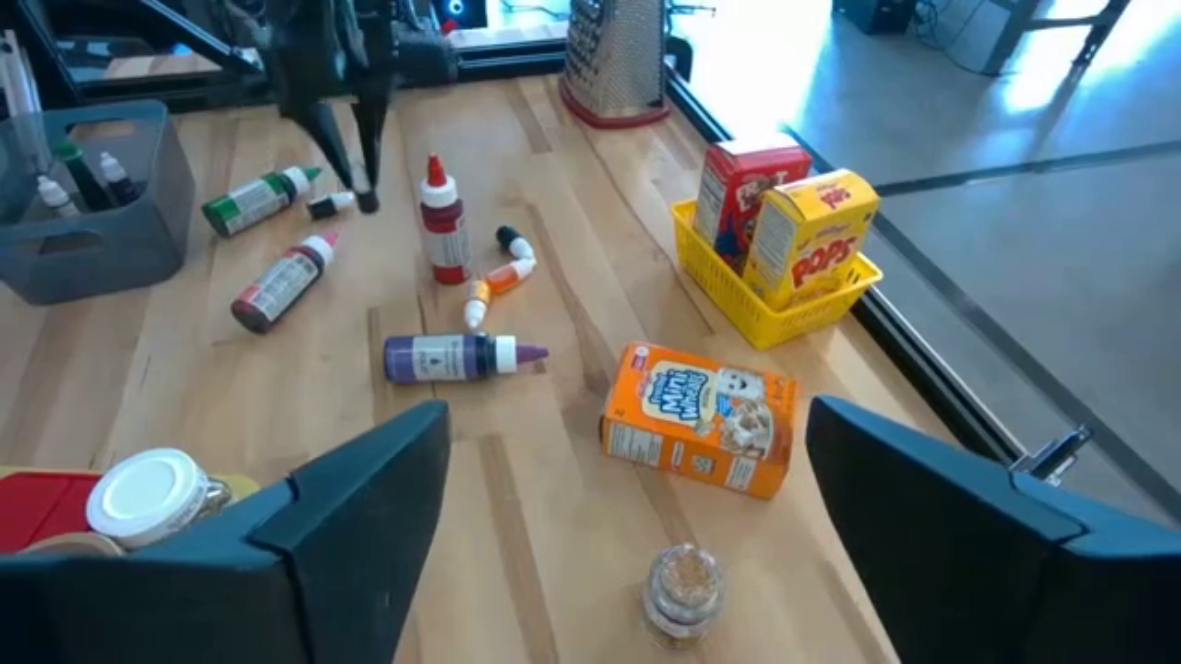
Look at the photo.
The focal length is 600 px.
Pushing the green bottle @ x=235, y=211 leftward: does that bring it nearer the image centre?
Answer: no
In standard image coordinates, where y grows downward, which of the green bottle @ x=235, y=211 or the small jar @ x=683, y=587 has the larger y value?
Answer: the small jar
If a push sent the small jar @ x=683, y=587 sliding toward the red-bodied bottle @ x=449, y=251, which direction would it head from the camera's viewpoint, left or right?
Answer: left
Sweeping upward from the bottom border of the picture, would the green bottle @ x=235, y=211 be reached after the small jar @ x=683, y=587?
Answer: yes
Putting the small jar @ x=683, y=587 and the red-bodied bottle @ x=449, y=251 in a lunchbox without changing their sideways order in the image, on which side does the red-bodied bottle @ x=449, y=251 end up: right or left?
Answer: left
